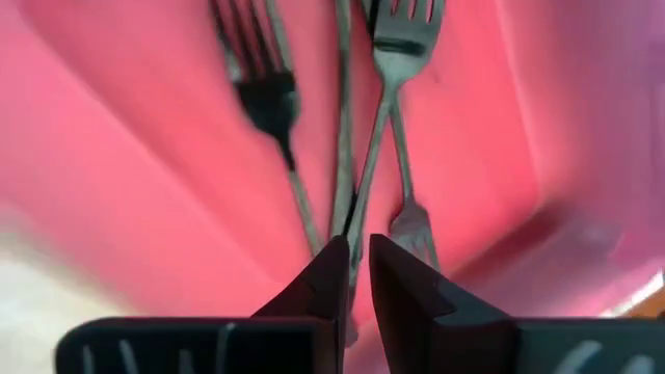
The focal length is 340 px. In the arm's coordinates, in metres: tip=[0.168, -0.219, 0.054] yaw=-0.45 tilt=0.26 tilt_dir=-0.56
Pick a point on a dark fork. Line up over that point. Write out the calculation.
Dark fork: pixel (264, 82)
Going straight down, the gripper lands at: (318, 180)
Gap right in the picture ~ -0.023 m
Gap up in the picture ~ 0.047 m
Picture right, in the arm's axes = (cos(yaw), sin(yaw)) = (cos(-0.45), sin(-0.45)) = (0.900, -0.435)
Picture up, in the arm's axes = (-sin(yaw), cos(yaw)) = (0.435, 0.900)
Move = gap right * picture right + gap up * picture up = -0.023 * (0.900, -0.435) + 0.047 * (0.435, 0.900) = (0.000, 0.052) m
New position = tip + move = (0.168, -0.219) + (0.000, 0.052) = (0.168, -0.167) m
Length of the move = sqrt(0.000**2 + 0.052**2) = 0.052 m
Already lined up (within 0.02 m)? 0.052 >= 0.02, so no
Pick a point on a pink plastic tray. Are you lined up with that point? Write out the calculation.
Pink plastic tray: pixel (143, 176)
Going straight down, the gripper lands at: (318, 180)
Gap right in the picture ~ -0.076 m
Gap up in the picture ~ 0.010 m
Picture right, in the arm's axes = (cos(yaw), sin(yaw)) = (cos(-0.45), sin(-0.45)) = (0.900, -0.435)
Picture up, in the arm's axes = (-sin(yaw), cos(yaw)) = (0.435, 0.900)
Move = gap right * picture right + gap up * picture up = -0.076 * (0.900, -0.435) + 0.010 * (0.435, 0.900) = (-0.064, 0.042) m
New position = tip + move = (0.168, -0.219) + (-0.064, 0.042) = (0.104, -0.177) m
Length of the move = sqrt((-0.064)**2 + 0.042**2) = 0.077 m
Lined up (within 0.02 m)? 0.077 >= 0.02, so no
